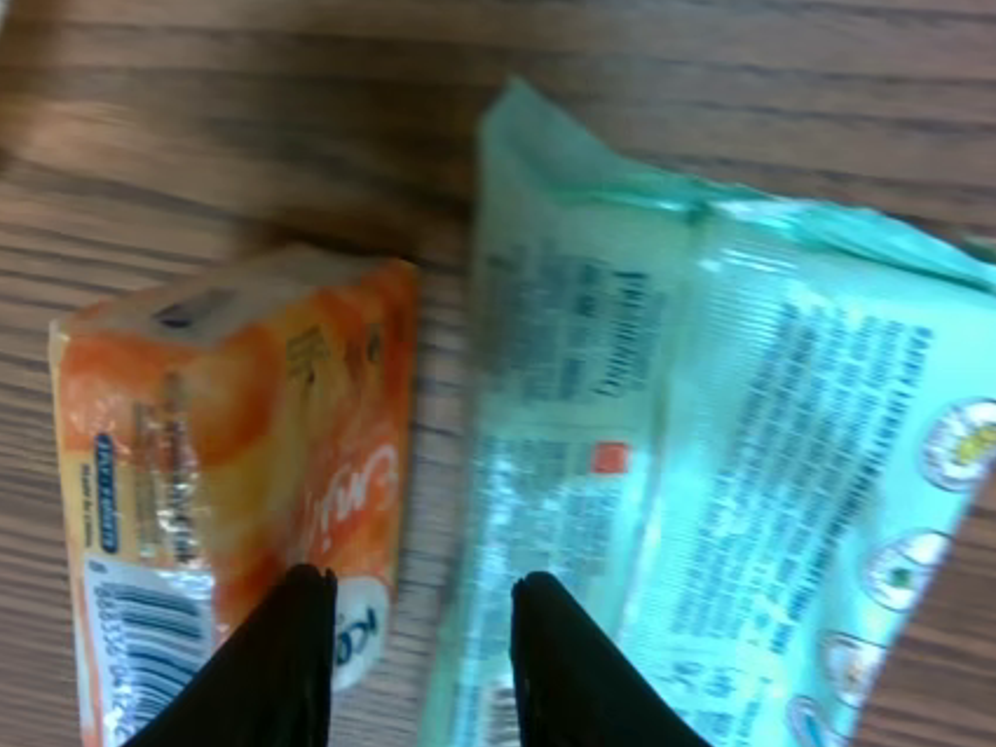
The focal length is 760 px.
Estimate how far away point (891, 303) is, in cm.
9.0
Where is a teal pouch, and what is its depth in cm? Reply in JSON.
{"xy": [741, 499], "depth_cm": 10.9}
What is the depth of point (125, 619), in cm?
8.8
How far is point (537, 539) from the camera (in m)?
0.114
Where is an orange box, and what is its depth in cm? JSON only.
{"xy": [237, 462], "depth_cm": 8.4}
